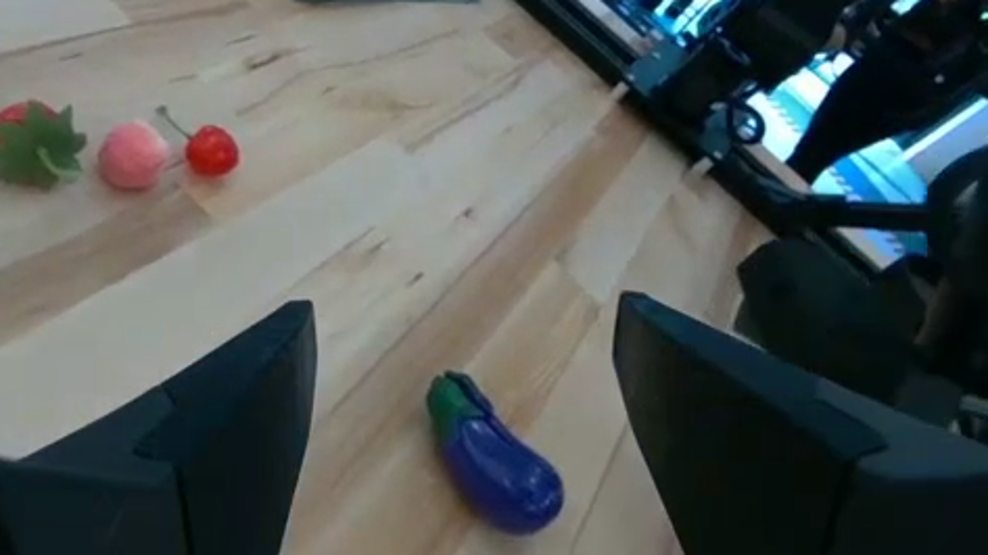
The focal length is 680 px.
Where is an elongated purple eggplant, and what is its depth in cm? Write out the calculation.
Position in the image: (506, 480)
Opposite edges: (426, 395), (547, 522)
Size in the image = sqrt((547 - 426)^2 + (522 - 395)^2) = 175 px
Real size: about 7.1 cm
Depth = focal length * real size / size in the image = 680 * 7.1 / 175 = 27.6 cm
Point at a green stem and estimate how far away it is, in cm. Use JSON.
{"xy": [61, 172], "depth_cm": 27.6}
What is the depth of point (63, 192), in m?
0.289
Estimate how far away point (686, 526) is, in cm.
8.5
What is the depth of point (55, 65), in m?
0.331
